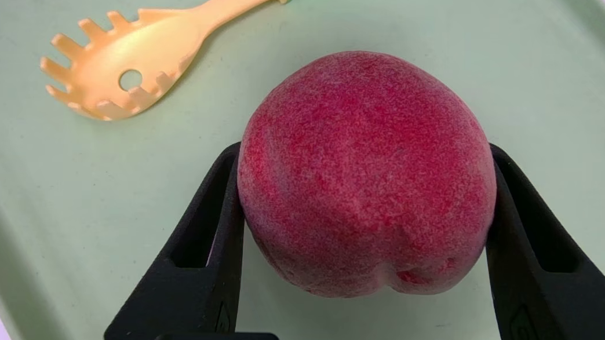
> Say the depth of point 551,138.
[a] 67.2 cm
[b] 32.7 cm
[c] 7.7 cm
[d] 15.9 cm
[d]
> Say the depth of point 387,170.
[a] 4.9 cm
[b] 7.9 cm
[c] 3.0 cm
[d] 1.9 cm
[b]
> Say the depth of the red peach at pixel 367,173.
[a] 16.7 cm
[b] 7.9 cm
[b]
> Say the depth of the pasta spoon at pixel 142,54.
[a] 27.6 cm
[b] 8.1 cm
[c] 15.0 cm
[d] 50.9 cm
[c]
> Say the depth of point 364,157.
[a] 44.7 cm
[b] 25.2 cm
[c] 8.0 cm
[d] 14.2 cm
[c]
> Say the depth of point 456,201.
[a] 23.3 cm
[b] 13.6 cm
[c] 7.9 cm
[c]
